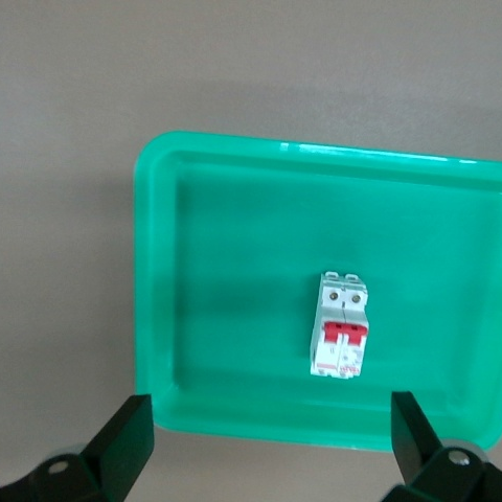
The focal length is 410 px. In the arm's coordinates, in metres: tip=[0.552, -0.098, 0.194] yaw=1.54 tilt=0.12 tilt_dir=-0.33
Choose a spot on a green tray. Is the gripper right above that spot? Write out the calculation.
Green tray: at (244, 219)
Where the gripper would land: (291, 269)
Gap right in the picture: about -0.039 m
Gap up in the picture: about 0.046 m
Picture right, in the arm's axes = (cos(yaw), sin(yaw)) = (cos(1.54), sin(1.54)) = (0.031, 1.000)
Picture up, in the arm's axes = (-sin(yaw), cos(yaw)) = (-1.000, 0.031)
Move = gap right * picture right + gap up * picture up = -0.039 * (0.031, 1.000) + 0.046 * (-1.000, 0.031) = (-0.047, -0.038) m
Goal = tip + move = (0.552, -0.098) + (-0.047, -0.038) = (0.505, -0.136) m
Distance to move = sqrt((-0.047)^2 + (-0.038)^2) = 0.060 m
Lined up (within 0.02 m)? 0.060 >= 0.02, so no
